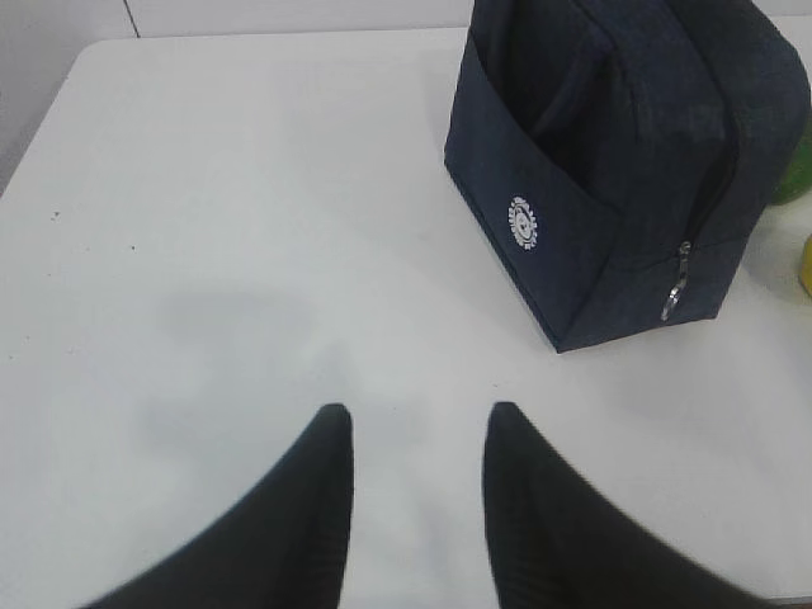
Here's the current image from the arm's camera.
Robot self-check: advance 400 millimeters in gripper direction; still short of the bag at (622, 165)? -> no
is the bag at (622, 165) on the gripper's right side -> yes
